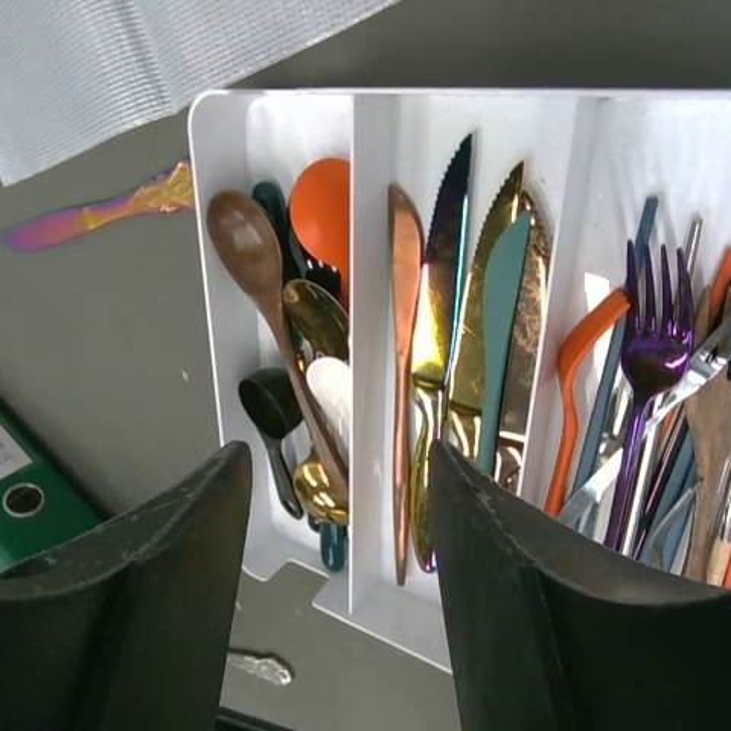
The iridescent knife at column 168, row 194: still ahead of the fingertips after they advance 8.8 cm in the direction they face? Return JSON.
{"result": true}
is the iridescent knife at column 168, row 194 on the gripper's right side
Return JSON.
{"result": false}
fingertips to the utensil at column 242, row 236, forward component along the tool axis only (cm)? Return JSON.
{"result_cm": 13.8}
